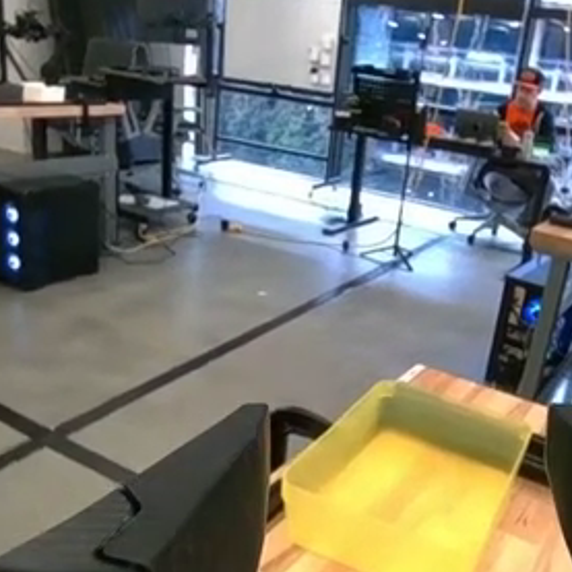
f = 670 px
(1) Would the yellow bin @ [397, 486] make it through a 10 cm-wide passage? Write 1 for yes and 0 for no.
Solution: 0
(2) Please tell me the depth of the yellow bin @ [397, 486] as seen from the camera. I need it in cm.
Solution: 71.4
